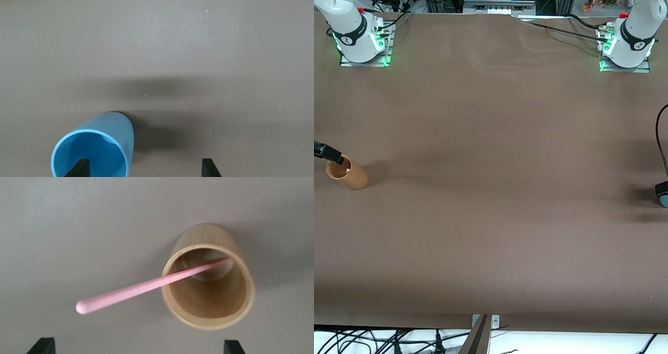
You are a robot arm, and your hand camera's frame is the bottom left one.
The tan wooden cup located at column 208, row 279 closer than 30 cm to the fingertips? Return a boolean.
true
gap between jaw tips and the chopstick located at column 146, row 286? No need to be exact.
The chopstick located at column 146, row 286 is 7 cm away.
